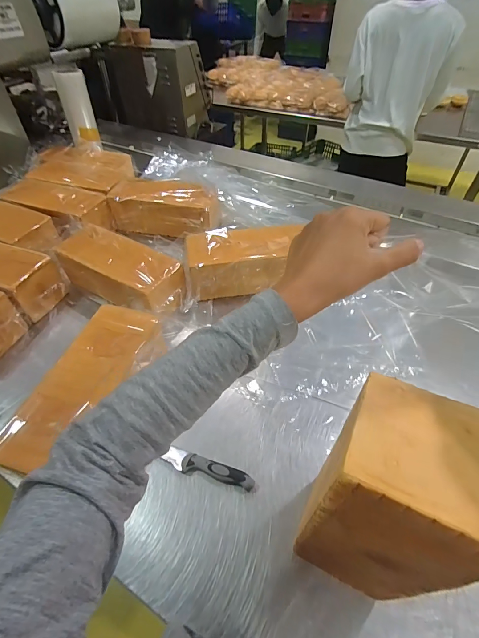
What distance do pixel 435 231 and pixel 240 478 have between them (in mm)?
1033

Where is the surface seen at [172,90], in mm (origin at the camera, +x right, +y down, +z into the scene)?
(-320, -1102, 1546)

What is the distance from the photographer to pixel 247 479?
57.7 cm

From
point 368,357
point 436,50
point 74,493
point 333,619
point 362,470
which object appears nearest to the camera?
point 74,493

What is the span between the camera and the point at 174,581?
493mm

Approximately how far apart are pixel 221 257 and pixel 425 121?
2.208m

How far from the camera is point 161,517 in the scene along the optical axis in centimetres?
55.3

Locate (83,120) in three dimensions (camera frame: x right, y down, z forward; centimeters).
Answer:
(-59.6, -75.9, 122.6)

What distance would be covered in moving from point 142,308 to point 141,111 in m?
1.414

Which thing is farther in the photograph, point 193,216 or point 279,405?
point 193,216

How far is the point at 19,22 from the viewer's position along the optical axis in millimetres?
1014

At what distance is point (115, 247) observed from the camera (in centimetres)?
84.1

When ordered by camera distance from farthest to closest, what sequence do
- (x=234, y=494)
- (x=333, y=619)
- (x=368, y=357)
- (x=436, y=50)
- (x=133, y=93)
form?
(x=133, y=93) → (x=436, y=50) → (x=368, y=357) → (x=234, y=494) → (x=333, y=619)

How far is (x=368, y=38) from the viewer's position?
4.633ft

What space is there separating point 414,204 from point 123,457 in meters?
1.534

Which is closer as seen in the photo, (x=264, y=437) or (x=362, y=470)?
(x=362, y=470)

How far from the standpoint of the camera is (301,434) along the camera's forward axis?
64.9cm

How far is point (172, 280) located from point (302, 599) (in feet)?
2.170

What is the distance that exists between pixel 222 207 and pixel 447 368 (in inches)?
32.72

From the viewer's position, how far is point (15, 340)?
0.789 m

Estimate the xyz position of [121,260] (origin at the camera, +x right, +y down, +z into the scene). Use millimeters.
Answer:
(-307, -153, 833)

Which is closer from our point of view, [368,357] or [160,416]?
[160,416]

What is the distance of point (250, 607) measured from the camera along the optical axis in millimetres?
475
